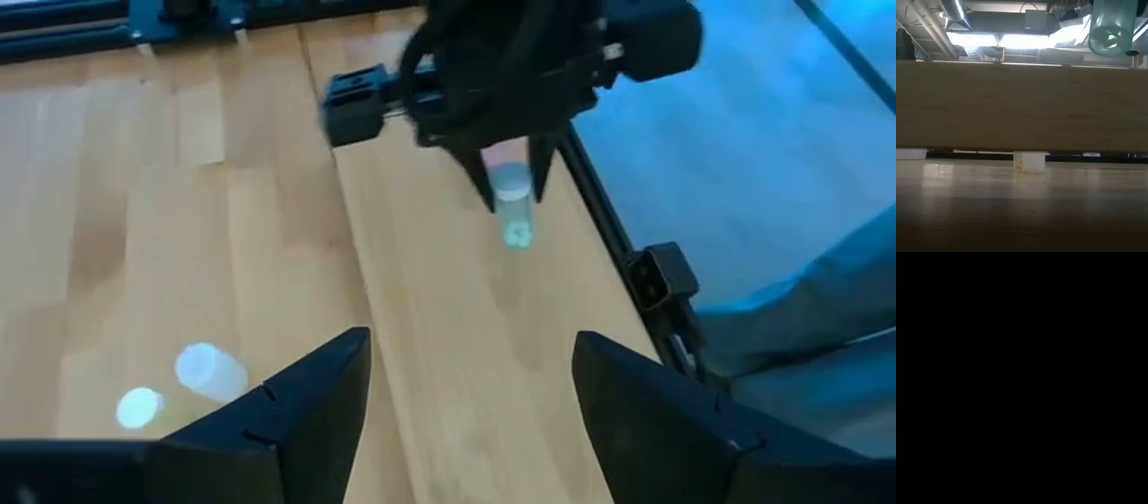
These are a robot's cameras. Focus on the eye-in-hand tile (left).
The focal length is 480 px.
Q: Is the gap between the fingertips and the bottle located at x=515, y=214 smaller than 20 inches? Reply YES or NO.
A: YES.
